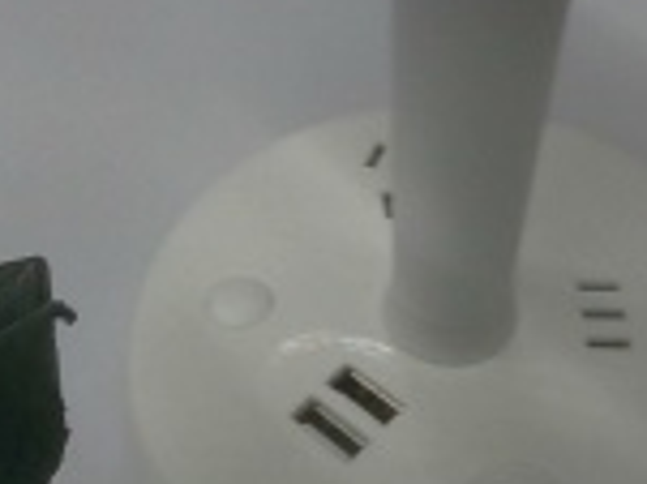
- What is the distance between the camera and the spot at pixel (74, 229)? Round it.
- 22 cm
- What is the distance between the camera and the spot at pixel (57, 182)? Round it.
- 23 cm
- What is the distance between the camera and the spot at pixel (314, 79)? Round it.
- 26 cm
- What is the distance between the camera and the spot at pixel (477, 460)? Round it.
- 15 cm
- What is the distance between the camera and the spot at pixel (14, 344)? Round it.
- 8 cm
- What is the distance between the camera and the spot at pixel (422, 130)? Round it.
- 13 cm
